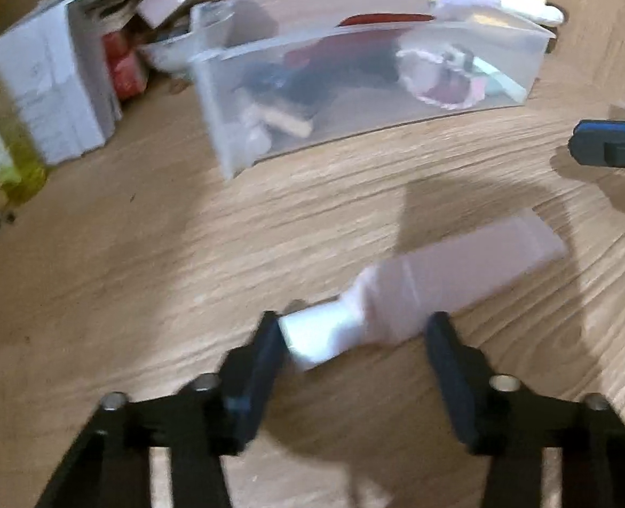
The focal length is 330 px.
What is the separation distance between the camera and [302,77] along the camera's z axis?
15.2cm

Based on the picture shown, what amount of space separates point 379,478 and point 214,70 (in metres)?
0.180

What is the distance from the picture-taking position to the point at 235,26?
0.236 m

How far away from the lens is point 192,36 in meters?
0.148

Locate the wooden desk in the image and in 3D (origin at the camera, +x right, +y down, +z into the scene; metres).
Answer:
[197, 233], at (-0.061, -0.010, 0.165)

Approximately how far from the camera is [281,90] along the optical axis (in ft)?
0.507

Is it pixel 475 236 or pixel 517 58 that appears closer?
pixel 475 236

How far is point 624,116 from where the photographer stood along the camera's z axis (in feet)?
0.709

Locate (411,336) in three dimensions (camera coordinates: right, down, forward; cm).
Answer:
(3.8, 3.3, 12.2)

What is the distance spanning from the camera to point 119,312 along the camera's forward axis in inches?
5.58

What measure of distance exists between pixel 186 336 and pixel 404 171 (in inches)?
5.66

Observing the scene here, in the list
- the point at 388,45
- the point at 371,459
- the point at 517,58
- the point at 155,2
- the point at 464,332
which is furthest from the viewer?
the point at 155,2

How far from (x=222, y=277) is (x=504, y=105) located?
0.244 m

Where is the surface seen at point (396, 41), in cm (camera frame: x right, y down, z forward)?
(4.3, -11.6, 14.7)

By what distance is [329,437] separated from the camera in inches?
4.13

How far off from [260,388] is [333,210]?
102 mm

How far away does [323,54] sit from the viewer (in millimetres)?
143

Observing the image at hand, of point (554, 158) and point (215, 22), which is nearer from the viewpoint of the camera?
point (554, 158)

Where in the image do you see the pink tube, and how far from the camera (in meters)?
(442, 286), 0.128 meters
